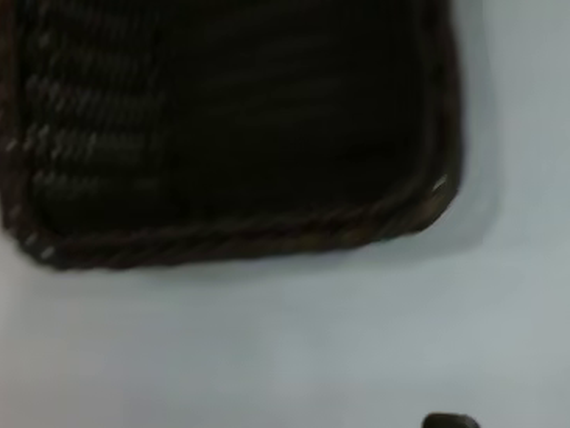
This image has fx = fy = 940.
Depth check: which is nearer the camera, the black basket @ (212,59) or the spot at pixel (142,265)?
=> Should be the spot at pixel (142,265).
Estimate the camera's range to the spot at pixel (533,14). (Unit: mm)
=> I'd estimate 452 mm.
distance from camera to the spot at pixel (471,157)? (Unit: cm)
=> Its depth is about 45.2 cm.
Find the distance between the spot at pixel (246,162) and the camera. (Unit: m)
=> 0.483 m from the camera.
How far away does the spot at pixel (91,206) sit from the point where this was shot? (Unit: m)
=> I'd say 0.450 m.
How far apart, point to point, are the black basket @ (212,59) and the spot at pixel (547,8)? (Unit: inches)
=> 6.7 in
